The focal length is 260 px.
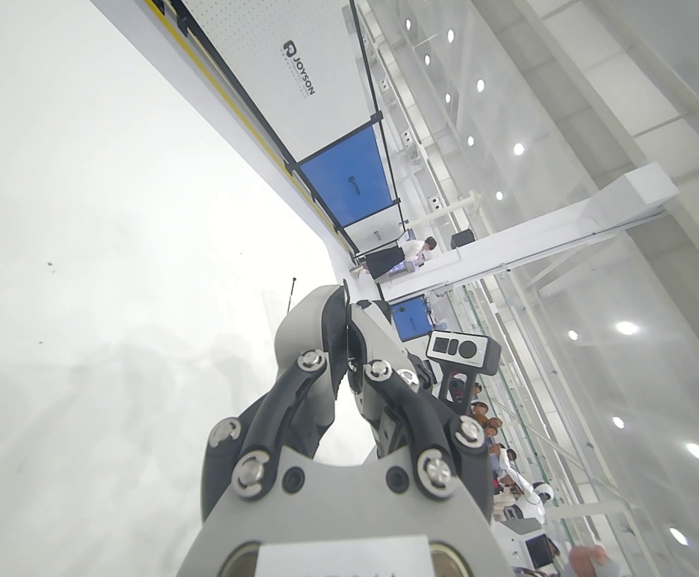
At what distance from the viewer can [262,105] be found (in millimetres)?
1839

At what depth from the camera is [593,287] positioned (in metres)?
2.622

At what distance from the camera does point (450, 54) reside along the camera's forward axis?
11.140ft

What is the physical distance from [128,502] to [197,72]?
2210 mm

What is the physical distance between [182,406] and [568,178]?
3.538 meters

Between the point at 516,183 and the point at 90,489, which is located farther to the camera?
the point at 516,183

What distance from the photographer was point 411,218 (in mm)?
4151

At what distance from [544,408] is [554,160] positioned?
3628 mm

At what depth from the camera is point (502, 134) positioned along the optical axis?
3103 millimetres

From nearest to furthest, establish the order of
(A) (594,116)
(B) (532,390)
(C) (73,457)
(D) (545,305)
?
1. (C) (73,457)
2. (A) (594,116)
3. (D) (545,305)
4. (B) (532,390)

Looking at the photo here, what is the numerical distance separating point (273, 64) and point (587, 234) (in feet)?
9.105

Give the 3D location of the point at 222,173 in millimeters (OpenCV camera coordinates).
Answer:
(-182, -194, 375)

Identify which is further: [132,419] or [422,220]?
[422,220]

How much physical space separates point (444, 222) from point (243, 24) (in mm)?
3475

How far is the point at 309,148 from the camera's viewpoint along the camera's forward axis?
7.179 feet

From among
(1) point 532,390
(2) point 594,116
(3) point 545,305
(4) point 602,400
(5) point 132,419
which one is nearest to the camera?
(5) point 132,419

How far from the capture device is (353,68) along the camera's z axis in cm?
169.4

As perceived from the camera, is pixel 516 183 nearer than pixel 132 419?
No

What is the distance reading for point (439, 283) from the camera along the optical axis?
273.2cm

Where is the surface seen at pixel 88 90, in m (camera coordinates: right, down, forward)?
(-0.229, -0.191, 0.209)

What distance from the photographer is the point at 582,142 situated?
2.210m

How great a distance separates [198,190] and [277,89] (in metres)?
2.012

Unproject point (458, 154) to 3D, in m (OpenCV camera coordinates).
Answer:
(1.973, -2.501, 4.218)
